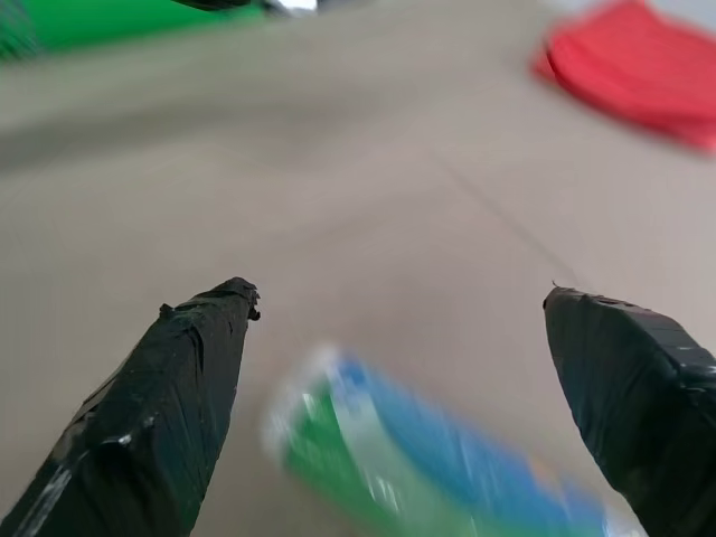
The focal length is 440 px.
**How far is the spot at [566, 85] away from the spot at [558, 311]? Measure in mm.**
Around 447 millimetres, point to point.

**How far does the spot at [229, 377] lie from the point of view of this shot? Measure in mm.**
87 millimetres from the camera.

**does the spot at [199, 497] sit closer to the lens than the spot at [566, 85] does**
yes

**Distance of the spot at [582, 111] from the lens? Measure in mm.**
Close to 433 millimetres.

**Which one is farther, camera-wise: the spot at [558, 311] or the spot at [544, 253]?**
That's the spot at [544, 253].

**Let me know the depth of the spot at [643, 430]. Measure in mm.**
Depth: 67 millimetres.

